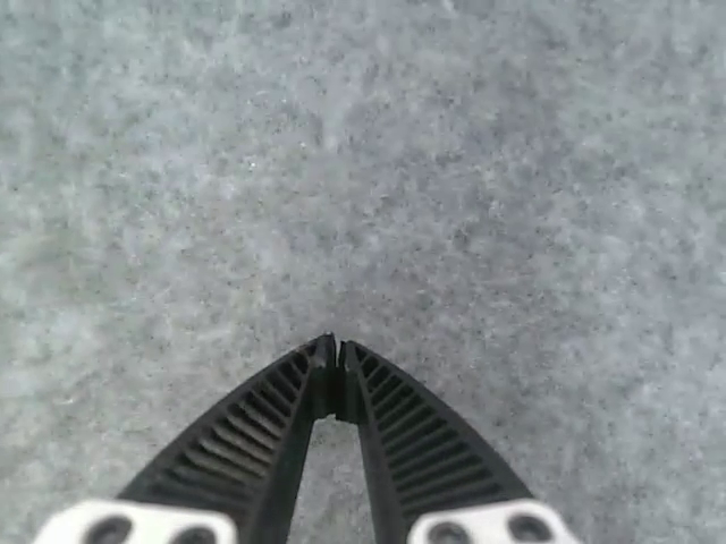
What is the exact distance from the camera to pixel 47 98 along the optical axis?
0.141 metres

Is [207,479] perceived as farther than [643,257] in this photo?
No

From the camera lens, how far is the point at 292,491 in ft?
0.319

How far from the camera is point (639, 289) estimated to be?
0.462 ft

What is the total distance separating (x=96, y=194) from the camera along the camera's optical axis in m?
0.138

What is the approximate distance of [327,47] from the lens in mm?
145

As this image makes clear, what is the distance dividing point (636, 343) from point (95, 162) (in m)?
0.155

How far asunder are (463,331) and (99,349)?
9.5 cm

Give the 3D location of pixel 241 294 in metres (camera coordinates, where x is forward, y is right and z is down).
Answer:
(0.136, -0.035, 0.005)

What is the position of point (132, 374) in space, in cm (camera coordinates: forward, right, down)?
(13.3, -6.3, 2.6)

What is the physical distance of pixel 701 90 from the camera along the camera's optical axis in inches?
5.80

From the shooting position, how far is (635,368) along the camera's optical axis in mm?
139

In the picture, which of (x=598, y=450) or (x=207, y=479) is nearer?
(x=207, y=479)

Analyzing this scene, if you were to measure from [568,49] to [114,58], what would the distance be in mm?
128

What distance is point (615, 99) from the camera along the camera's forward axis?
0.146 meters

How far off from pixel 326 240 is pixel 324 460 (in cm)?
5.7

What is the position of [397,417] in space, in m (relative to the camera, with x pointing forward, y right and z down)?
(0.104, 0.005, 0.029)

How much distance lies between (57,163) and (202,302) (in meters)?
0.055

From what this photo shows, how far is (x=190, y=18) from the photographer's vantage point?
14.5 cm

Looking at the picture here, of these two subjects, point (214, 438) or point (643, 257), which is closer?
point (214, 438)

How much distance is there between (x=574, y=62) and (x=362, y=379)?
0.353 ft
